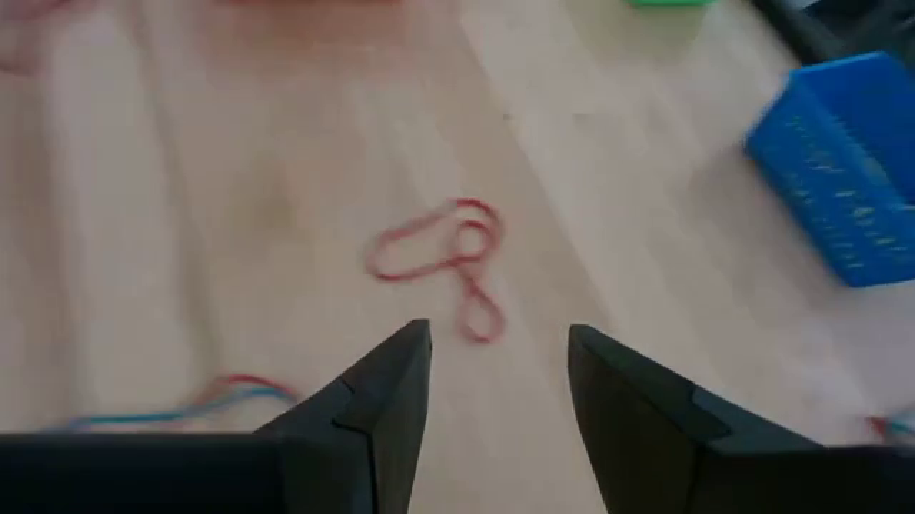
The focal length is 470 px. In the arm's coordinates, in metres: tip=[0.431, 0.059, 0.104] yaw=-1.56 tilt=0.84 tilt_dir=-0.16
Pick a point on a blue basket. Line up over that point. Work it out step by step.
Blue basket: pixel (831, 142)
Going straight down, the gripper lands at: (438, 409)
Error right in the image ≈ 0.232 m
Error up in the image ≈ 0.155 m
Image right, in the arm's axes = (cos(yaw), sin(yaw)) = (cos(-1.56), sin(-1.56)) = (0.011, -1.000)
Image up, in the arm's axes = (-sin(yaw), cos(yaw)) = (1.000, 0.011)
Move = error right × image right + error up × image up = 0.232 × (0.011, -1.000) + 0.155 × (1.000, 0.011) = (0.158, -0.230) m
Goal = tip + move = (0.431, 0.059) + (0.158, -0.230) = (0.589, -0.171) m
Length of the move = √(0.158² + (-0.230)²) = 0.279 m
Lined up already (within 0.02 m)? 0.279 ≥ 0.02, so no
